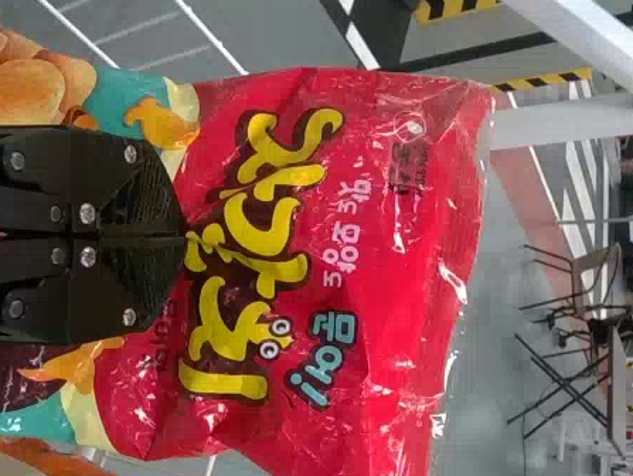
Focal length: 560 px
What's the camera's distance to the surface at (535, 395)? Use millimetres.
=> 4295 millimetres
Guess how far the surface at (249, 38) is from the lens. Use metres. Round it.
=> 1.85 metres
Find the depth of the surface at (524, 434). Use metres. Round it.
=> 4.02 metres
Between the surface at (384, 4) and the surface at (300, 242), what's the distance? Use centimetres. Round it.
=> 271 centimetres
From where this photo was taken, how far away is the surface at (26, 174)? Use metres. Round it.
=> 0.11 metres
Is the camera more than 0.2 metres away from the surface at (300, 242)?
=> No
